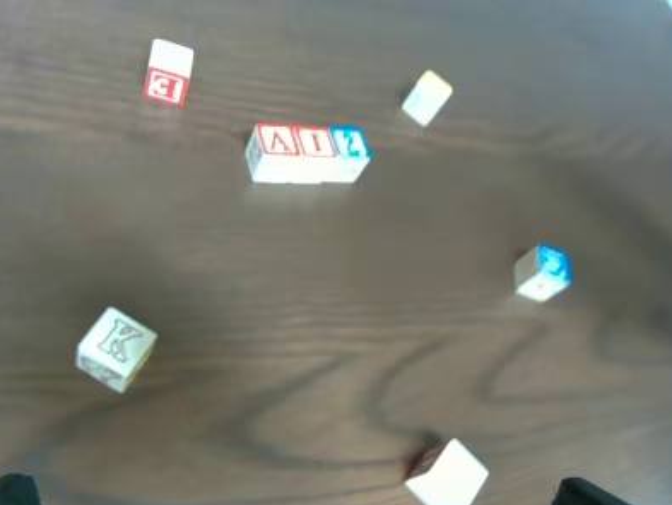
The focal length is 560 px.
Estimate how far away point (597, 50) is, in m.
0.713
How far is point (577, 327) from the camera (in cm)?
46.7
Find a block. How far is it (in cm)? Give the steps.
Position in the image: (117, 344)
Edge pixels: (96, 376), (133, 321)
Size in pixels = √((133 - 96)² + (376 - 321)²) = 66 px
Real size ≈ 3.6 cm
Distance = focal length × real size / size in pixels = 560 × 3.6 / 66 = 30.5 cm
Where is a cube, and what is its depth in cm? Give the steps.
Position in the image: (542, 267)
Edge pixels: (542, 245), (542, 300)
Size in pixels = 300 - 245 = 55 px
Real size ≈ 4.7 cm
Distance = focal length × real size / size in pixels = 560 × 4.7 / 55 = 47.9 cm
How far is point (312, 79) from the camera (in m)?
0.492
